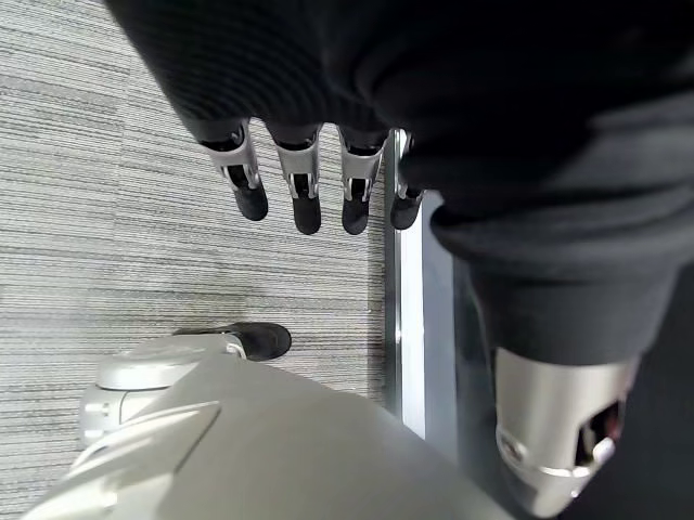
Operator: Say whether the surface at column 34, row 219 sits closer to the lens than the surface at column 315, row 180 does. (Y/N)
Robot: N
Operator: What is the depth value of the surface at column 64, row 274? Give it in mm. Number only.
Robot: 470
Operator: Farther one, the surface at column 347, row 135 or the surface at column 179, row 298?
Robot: surface at column 179, row 298
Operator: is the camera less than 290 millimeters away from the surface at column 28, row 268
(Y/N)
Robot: N
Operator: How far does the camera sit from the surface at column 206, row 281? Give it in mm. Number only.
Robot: 522
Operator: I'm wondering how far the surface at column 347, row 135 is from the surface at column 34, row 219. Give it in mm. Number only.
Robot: 549
